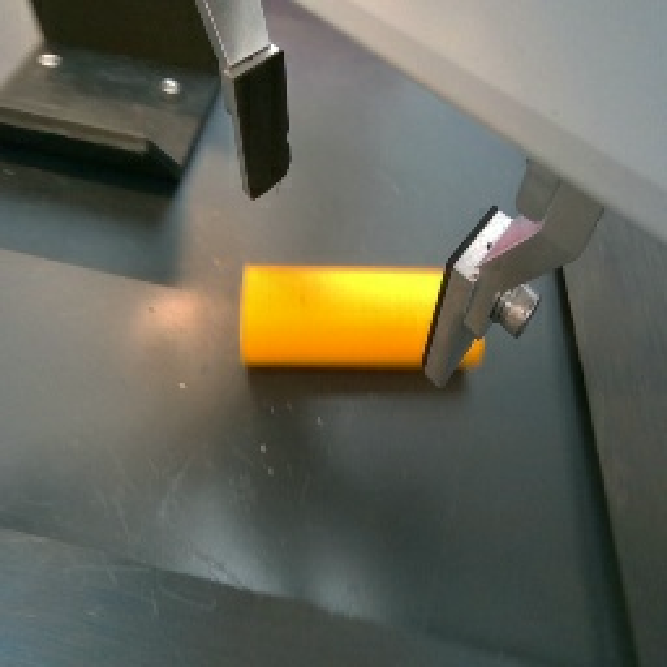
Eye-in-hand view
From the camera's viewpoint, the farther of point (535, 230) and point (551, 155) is point (535, 230).
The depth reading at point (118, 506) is 0.144m.
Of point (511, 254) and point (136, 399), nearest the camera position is point (511, 254).
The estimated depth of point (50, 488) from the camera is 0.145m.
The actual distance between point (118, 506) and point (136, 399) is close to 0.033m.
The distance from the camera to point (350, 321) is 0.163m.
